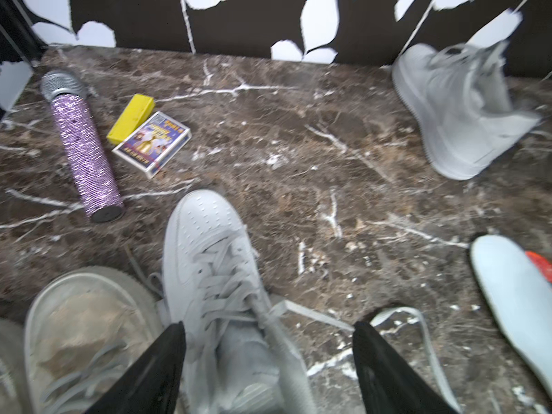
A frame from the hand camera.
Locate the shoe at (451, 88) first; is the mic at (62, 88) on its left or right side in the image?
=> left
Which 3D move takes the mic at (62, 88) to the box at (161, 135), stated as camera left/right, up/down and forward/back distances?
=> right 13.2 cm, down 5.8 cm, forward 1.3 cm
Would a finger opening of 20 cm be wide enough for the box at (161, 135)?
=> yes
